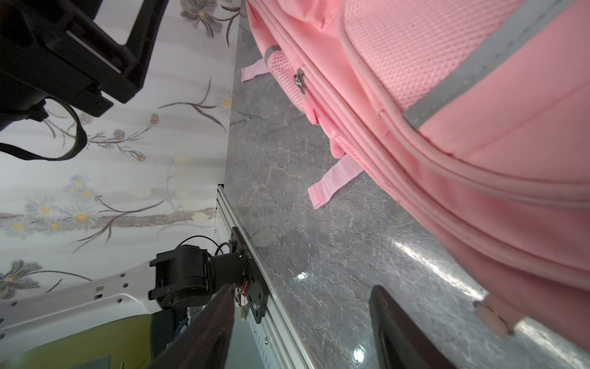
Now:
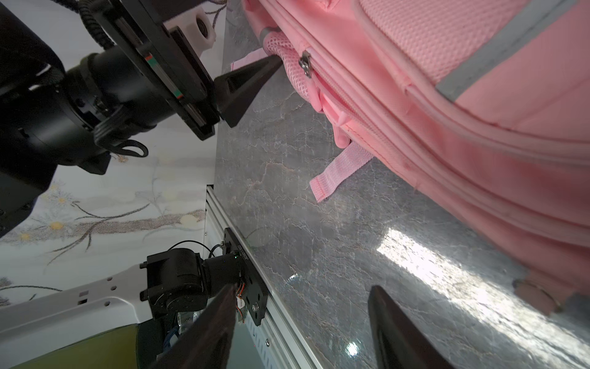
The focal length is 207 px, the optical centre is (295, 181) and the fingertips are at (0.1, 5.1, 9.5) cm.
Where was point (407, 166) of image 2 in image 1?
[387, 183]
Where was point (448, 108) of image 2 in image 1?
[412, 136]
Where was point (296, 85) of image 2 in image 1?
[293, 99]
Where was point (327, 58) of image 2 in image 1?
[317, 77]
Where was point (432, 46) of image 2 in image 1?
[402, 75]
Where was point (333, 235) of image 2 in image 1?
[327, 241]
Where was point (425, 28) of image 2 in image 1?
[397, 58]
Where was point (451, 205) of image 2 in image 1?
[424, 223]
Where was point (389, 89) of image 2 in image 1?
[369, 110]
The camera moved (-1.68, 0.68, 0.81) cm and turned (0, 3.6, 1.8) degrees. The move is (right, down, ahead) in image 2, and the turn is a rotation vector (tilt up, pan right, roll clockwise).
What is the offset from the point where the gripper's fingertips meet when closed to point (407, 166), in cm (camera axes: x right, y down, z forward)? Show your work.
In image 1: (387, 183)
Lens distortion: small
Without the rotation = (387, 183) rotated by (0, -3.6, -1.8) degrees = (372, 180)
Parallax in x = 372 - 407 = -35 px
Pixels from centre = 372 - 295 = 77 px
Depth = (focal length × move right - pixels from centre × move ahead) / parallax = (207 × (-1.68) - 77 × 0.81) / (-35) = (-347.76 - 62.37) / (-35) = -410.13 / (-35) = 11.7 cm
Right of the camera = (x - centre x) × depth / focal length = (407 - 295) × 11.7 / 207 = 6.3 cm
Down from the camera = (y - centre y) × depth / focal length = (166 - 181) × 11.7 / 207 = -0.8 cm
From the fingertips = (right, down, depth) - fingertips = (6.3, -0.8, 11.7) - (0.1, 5.1, 9.5) = (6.2, -5.9, 2.2) cm
Between the fingers? no
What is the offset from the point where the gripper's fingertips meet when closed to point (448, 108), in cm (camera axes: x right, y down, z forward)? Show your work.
In image 1: (412, 136)
Lens distortion: small
Without the rotation = (412, 136) rotated by (0, -3.6, -1.8) degrees = (394, 134)
Parallax in x = 394 - 448 = -54 px
Pixels from centre = 394 - 295 = 99 px
Depth = (focal length × move right - pixels from centre × move ahead) / parallax = (207 × (-1.68) - 99 × 0.81) / (-54) = (-347.76 - 80.19) / (-54) = -427.95 / (-54) = 7.9 cm
Right of the camera ≈ 5.9 cm
Down from the camera ≈ -2.6 cm
From the fingertips = (right, down, depth) - fingertips = (5.9, -2.6, 7.9) - (0.1, 5.1, 9.5) = (5.8, -7.7, -1.6) cm
Between the fingers? no
